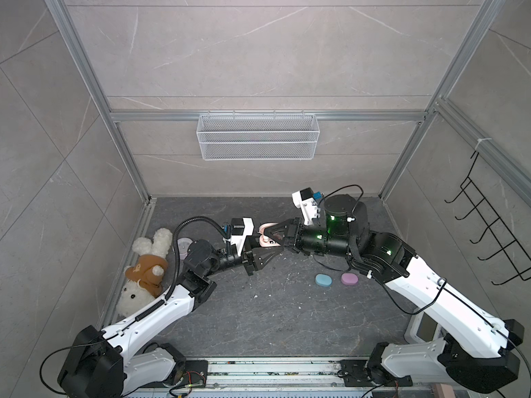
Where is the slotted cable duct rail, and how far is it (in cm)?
(276, 383), 74.1 cm
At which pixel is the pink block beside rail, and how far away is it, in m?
(441, 392), 0.701 m
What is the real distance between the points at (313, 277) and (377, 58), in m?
0.775
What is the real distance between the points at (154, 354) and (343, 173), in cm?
102.7
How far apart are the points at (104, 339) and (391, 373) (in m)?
0.660
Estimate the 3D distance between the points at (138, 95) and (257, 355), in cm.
98.3
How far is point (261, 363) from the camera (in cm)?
78.4
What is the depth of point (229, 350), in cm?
79.6
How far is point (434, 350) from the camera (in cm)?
51.0
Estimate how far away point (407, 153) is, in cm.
105.3
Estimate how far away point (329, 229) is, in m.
0.467
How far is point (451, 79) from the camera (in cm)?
83.4
